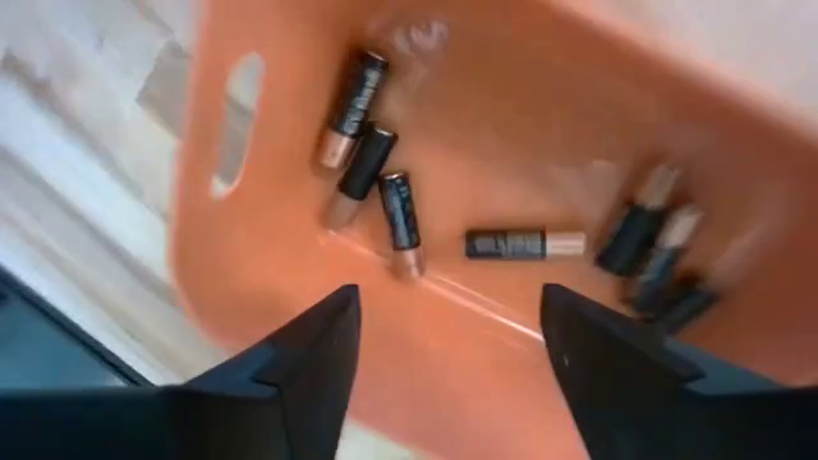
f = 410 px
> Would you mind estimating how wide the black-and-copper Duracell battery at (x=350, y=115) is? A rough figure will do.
A gripper closing on the black-and-copper Duracell battery at (x=350, y=115) needs an opening of about 13 millimeters.
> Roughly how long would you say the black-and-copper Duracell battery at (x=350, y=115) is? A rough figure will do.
The length of the black-and-copper Duracell battery at (x=350, y=115) is about 49 millimeters.
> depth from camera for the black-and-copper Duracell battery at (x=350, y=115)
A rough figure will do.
The black-and-copper Duracell battery at (x=350, y=115) is at a depth of 161 millimeters.
